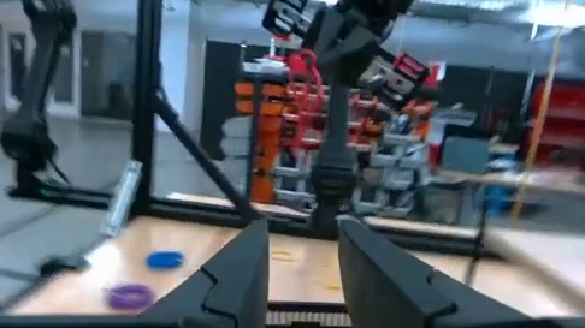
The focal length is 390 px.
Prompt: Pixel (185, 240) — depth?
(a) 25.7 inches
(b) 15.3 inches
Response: (a) 25.7 inches

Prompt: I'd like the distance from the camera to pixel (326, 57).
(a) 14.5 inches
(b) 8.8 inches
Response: (a) 14.5 inches

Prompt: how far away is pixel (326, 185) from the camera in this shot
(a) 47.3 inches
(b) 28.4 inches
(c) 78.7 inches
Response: (b) 28.4 inches

